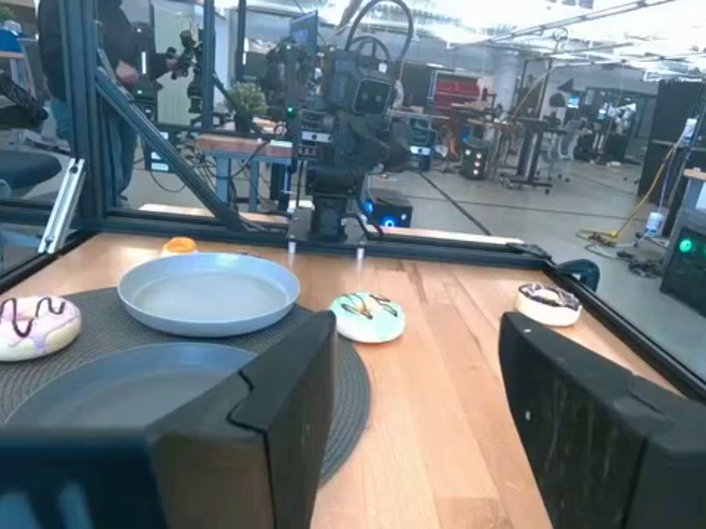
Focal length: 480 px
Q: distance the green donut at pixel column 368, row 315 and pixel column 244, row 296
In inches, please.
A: The distance is about 6.1 in.
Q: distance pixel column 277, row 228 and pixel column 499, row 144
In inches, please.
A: The distance is about 166.8 in.
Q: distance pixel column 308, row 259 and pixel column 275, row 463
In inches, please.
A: The distance is about 26.1 in.
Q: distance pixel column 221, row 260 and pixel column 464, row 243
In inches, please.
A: The distance is about 16.4 in.
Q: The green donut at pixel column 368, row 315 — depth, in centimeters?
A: The green donut at pixel column 368, row 315 sits about 49.6 cm away.
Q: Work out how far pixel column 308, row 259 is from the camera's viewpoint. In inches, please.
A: Depth: 28.5 in.
